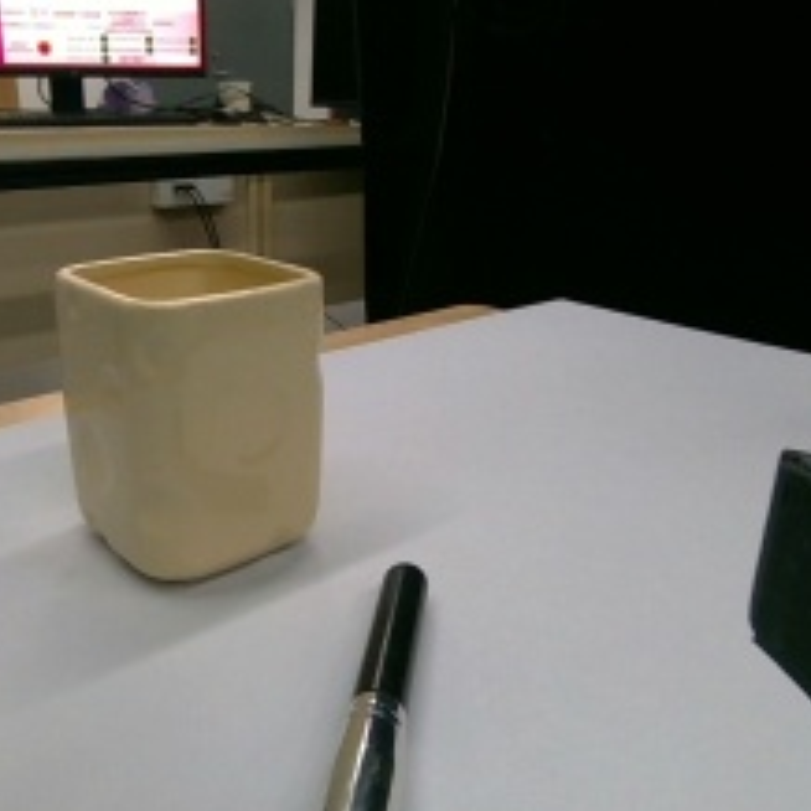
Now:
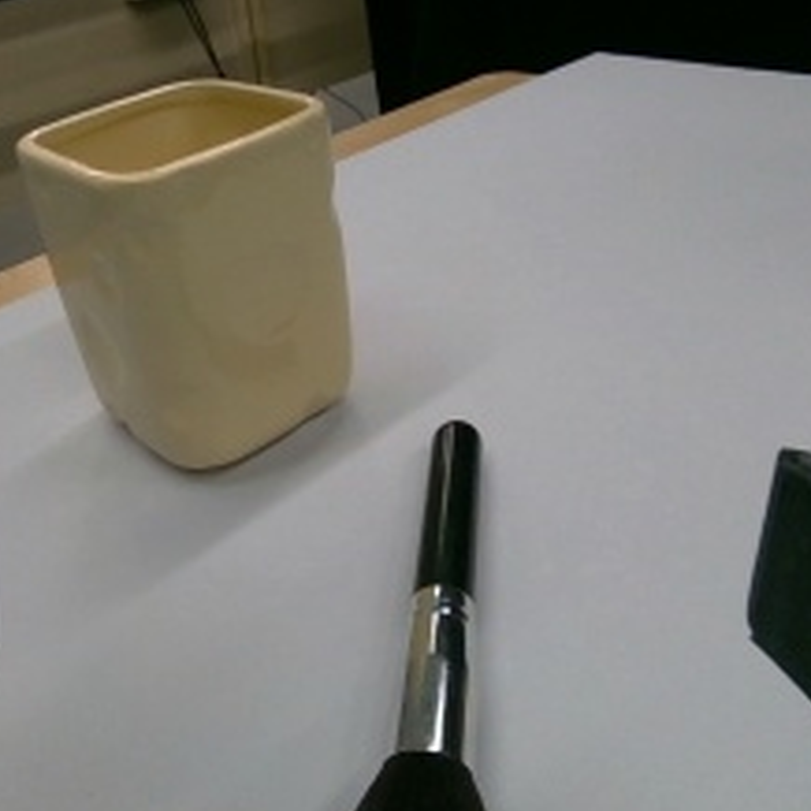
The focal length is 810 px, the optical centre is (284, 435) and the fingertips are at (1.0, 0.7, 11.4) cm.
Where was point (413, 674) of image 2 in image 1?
[342, 765]
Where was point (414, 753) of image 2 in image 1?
out of view
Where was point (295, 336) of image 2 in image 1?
[270, 472]
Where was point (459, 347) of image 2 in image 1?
[416, 510]
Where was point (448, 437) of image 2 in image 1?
[397, 576]
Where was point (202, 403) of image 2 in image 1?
[177, 513]
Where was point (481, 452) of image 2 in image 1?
[427, 591]
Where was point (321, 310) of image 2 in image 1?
[296, 451]
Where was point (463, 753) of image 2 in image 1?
out of view
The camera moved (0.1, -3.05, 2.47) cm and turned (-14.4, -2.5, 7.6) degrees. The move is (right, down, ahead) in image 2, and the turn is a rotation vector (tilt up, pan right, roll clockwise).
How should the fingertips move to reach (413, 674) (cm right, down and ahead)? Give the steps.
Match in image 1: (342, 765)
Lens distortion: small
Corrected for the turn = (342, 765) rotated by (14.4, 2.5, -7.6) degrees = (400, 535)
Disparity in y = 535 - 674 = -139 px
Pixels from centre = 535 - 435 = 100 px
Depth = (focal length × move down - pixels from centre × move ahead) / disparity = (810 × (-3.05) - 100 × 2.47) / (-139) = (-2470.5 - 247) / (-139) = -2717.5 / (-139) = 19.6 cm
Right of the camera = (x - centre x) × depth / focal length = (413 - 284) × 19.6 / 810 = 3.1 cm
Down from the camera = (y - centre y) × depth / focal length = (674 - 435) × 19.6 / 810 = 5.8 cm
Offset = (right, down, depth) - fingertips = (3.1, 5.8, 19.6) - (1.0, 0.7, 11.4) = (2.1, 5.1, 8.2) cm
Between the fingers? no
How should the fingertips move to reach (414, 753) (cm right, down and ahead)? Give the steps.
Match in image 1: out of view, so can't triangulate
Depth by eye ≈ 17.4 cm
Right of the camera = (x - centre x) × depth / focal length = (414 - 284) × 17.4 / 810 = 2.8 cm
Down from the camera = (y - centre y) × depth / focal length = (753 - 435) × 17.4 / 810 = 6.8 cm
Offset = (right, down, depth) - fingertips = (2.8, 6.8, 17.4) - (1.0, 0.7, 11.4) = (1.8, 6.1, 6.0) cm
Between the fingers? no
